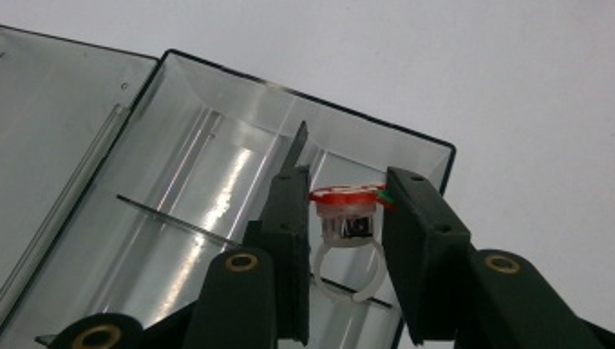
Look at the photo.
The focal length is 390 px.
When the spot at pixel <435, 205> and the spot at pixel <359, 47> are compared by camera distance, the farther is the spot at pixel <359, 47>.
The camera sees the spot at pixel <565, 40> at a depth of 0.213m.
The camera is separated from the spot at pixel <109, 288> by 0.173m.
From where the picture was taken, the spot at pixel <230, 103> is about 0.184m away.
